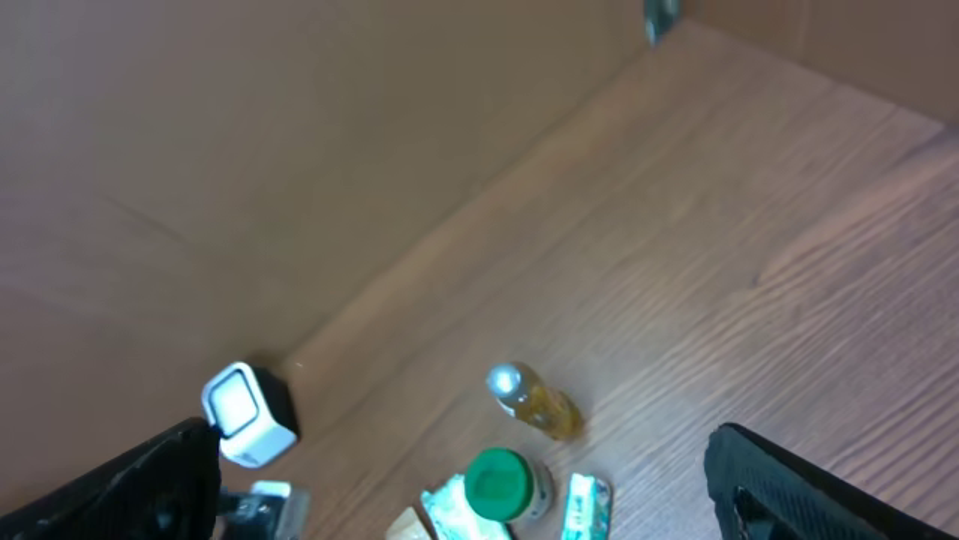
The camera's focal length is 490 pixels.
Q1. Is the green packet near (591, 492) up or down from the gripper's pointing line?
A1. down

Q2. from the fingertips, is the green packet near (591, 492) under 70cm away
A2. yes

